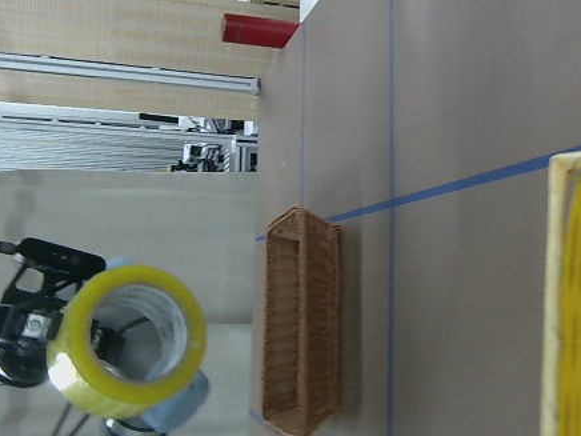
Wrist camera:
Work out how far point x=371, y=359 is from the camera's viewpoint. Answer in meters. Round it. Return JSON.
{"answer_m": 0.76}
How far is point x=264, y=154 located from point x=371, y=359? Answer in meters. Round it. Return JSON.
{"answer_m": 0.64}
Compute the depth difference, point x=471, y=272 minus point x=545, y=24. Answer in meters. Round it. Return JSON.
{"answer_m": 0.09}
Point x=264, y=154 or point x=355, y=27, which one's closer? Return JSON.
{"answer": "point x=355, y=27"}
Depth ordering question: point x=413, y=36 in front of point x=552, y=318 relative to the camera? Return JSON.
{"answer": false}
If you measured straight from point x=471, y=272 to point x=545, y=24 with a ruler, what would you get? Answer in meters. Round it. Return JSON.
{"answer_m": 0.23}
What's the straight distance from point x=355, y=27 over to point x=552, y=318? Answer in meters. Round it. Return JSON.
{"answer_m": 0.62}
